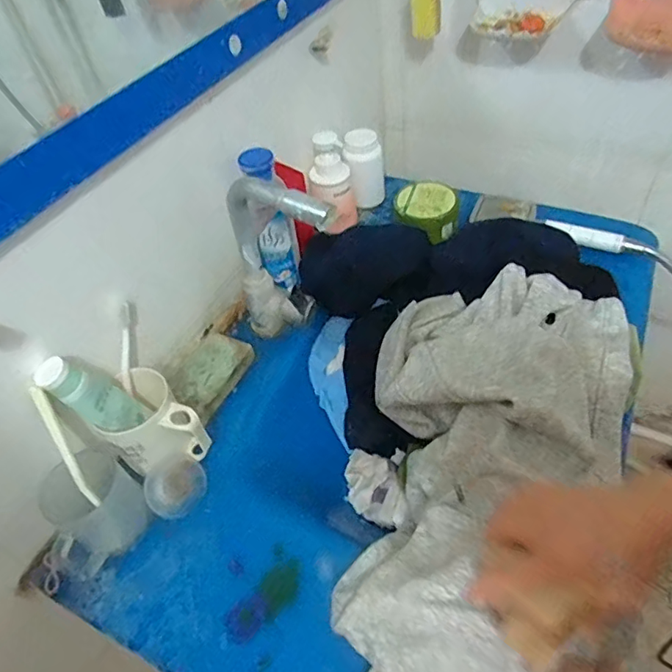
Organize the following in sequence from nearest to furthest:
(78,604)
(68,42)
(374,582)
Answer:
1. (374,582)
2. (78,604)
3. (68,42)

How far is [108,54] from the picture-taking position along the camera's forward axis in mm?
1120

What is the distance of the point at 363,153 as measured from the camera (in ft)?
2.621

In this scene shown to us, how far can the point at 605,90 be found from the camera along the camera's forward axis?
2.450 ft

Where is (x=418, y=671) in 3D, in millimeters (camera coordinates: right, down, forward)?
(67, 269, 424)

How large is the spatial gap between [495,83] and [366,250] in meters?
0.356

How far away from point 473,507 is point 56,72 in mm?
1321

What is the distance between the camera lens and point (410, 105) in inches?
36.13

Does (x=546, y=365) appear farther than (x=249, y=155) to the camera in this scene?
No

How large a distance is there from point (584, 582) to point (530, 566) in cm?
3.8

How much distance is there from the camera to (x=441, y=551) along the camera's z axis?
1.616 feet

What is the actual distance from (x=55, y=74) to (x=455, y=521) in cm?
132.9

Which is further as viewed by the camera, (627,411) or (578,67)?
(578,67)

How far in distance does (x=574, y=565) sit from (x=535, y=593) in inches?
1.41

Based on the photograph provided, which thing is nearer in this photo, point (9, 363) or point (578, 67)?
point (9, 363)

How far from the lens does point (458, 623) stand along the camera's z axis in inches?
17.32

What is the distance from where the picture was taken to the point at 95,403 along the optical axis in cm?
51.3

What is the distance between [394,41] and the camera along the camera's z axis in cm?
82.4

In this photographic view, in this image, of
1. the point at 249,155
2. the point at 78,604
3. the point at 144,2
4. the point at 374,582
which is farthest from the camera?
the point at 144,2

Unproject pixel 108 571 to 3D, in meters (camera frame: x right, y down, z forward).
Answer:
(-0.225, 0.234, 0.533)

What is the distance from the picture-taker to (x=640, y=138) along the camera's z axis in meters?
0.792

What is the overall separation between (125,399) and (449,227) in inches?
19.53

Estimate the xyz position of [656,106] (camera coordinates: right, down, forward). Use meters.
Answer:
(0.468, -0.334, 0.732)
